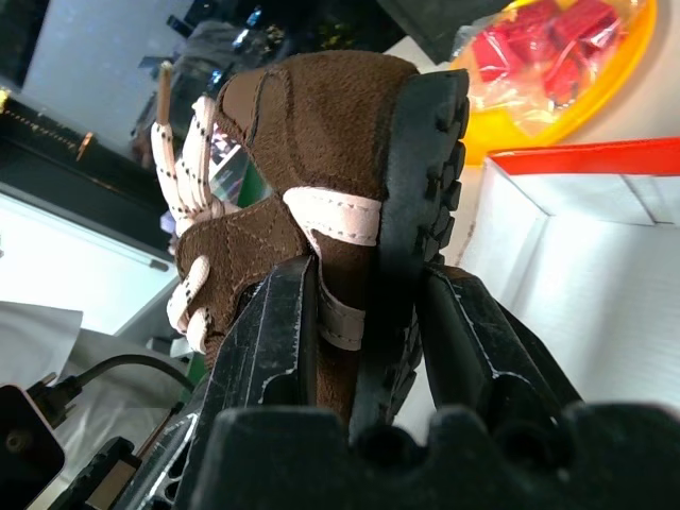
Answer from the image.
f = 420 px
1. Estimate the extra distance from the camera to the point at (567, 221) compared with the point at (529, 350).
around 0.216 m
2. Estimate the extra distance from the camera to the point at (508, 103) compared with the point at (610, 372).
around 0.112 m
3. Estimate the extra distance from the camera to the point at (617, 396) compared with the point at (439, 87).
around 0.128 m
4. Guess how far the point at (609, 288) is from the lens.
around 0.246 m
